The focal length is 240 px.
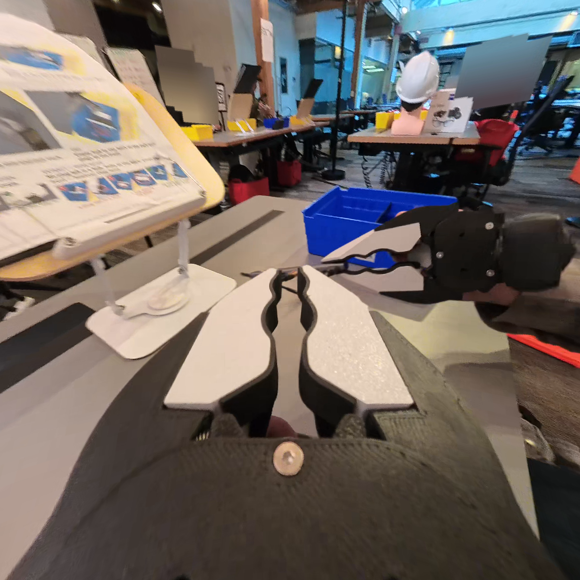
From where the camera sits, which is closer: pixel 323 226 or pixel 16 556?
pixel 16 556

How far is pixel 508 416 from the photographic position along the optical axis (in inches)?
10.68

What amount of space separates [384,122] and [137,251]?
231.7 cm

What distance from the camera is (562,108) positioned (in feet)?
13.15

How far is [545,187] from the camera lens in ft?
10.16

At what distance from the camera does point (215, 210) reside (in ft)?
9.03

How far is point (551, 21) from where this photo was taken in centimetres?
451.3

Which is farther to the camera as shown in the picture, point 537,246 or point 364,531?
point 537,246

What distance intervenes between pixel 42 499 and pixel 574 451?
90.9 centimetres

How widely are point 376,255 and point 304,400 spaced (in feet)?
1.52

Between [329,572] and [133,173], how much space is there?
1.454 feet

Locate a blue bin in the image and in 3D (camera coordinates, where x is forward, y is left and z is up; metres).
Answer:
(339, 229), at (0.493, -0.099, 0.123)

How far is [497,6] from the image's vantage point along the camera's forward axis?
468.7 centimetres

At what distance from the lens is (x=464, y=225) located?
0.693ft

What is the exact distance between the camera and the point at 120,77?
4.141ft

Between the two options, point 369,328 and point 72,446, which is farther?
point 72,446

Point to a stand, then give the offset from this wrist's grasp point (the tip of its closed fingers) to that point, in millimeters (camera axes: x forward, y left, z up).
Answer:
(78, 150), offset (174, 275, 170)

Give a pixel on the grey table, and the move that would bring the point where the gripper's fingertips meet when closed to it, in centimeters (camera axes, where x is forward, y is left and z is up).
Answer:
(251, 226), offset (57.9, 11.6, 17.9)

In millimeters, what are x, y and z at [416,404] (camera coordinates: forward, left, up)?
(63, -33, -30)

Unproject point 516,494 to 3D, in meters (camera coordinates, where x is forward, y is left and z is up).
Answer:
(0.218, -0.203, -0.183)
